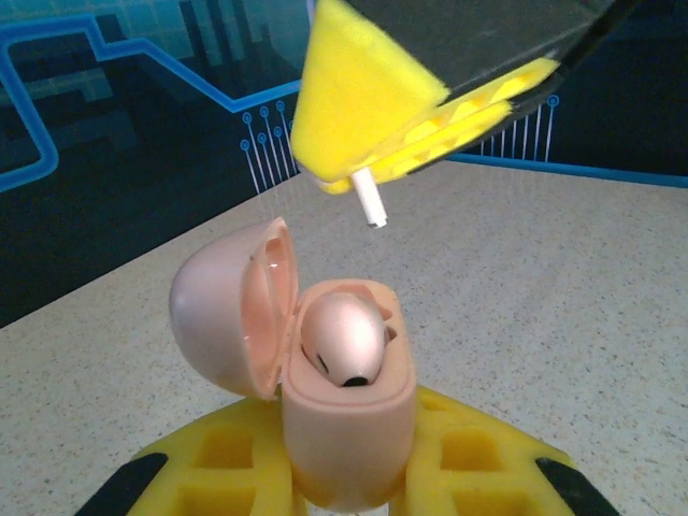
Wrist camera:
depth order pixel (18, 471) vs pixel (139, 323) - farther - Pixel (139, 323).
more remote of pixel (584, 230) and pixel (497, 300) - Pixel (584, 230).
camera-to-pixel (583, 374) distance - 0.310 meters.
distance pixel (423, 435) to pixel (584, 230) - 0.491 meters.
